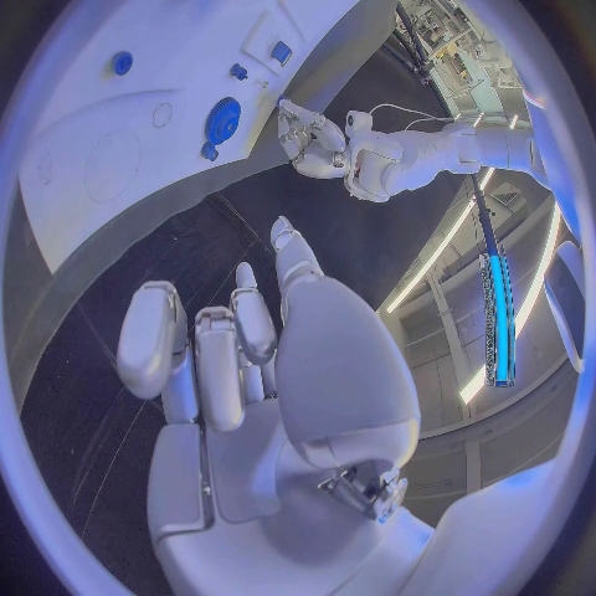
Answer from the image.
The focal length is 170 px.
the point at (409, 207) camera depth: 956 millimeters
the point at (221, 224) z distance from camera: 725 millimeters
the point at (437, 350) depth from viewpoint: 2105 millimeters
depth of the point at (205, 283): 700 millimeters
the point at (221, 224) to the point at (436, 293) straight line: 3074 millimeters
